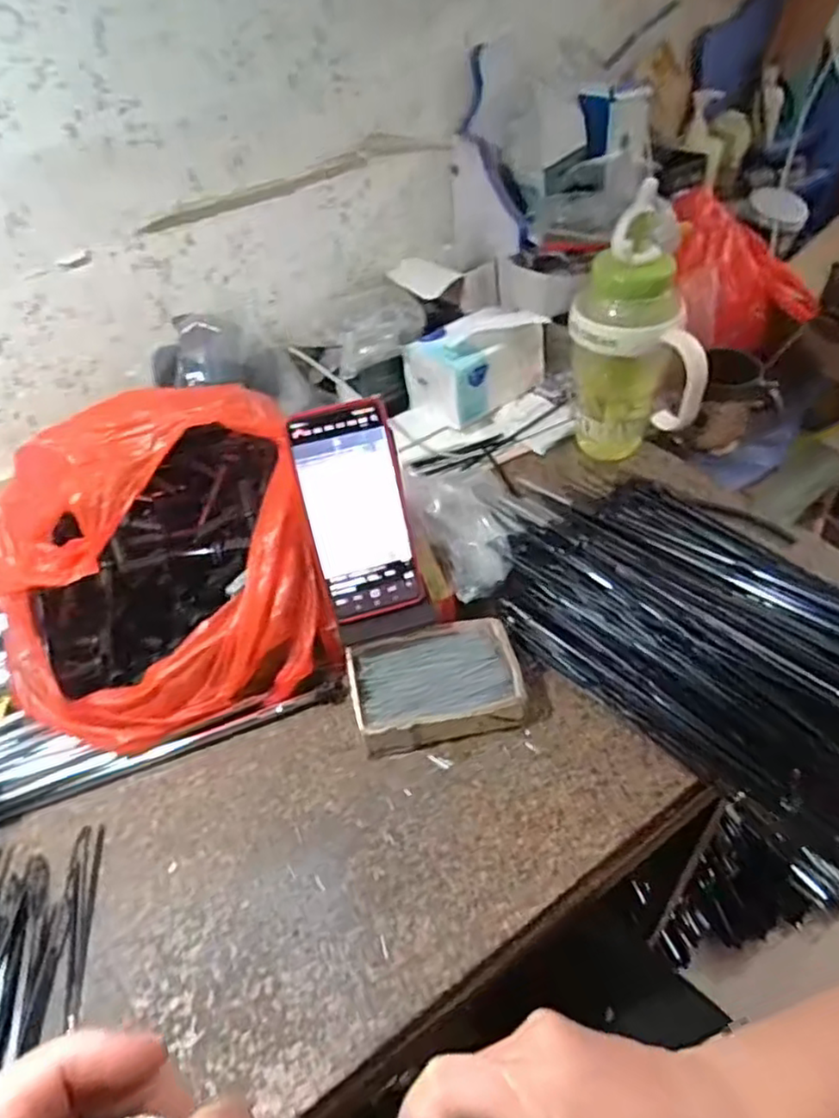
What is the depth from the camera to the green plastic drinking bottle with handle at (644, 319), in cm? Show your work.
Edge pixels: (649, 177), (667, 433)
True span parallel to the image plane ≈ 25.9 cm
Span in the image = √((667 - 649)² + (433 - 177)²) = 257 px
Focal length ≈ 670 px
Depth = focal length × true span / span in the image = 670 × 25.9 / 257 = 67.5 cm
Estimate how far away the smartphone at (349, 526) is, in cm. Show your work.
Edge pixels: (333, 406), (386, 615)
True span parallel to the image plane ≈ 16.7 cm
Span in the image = √((386 - 333)² + (615 - 406)²) = 216 px
Depth = focal length × true span / span in the image = 670 × 16.7 / 216 = 51.8 cm
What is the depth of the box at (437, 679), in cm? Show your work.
Edge pixels: (351, 703), (520, 666)
True span parallel to the image plane ≈ 13.8 cm
Span in the image = √((520 - 351)² + (703 - 666)²) = 173 px
Depth = focal length × true span / span in the image = 670 × 13.8 / 173 = 53.4 cm
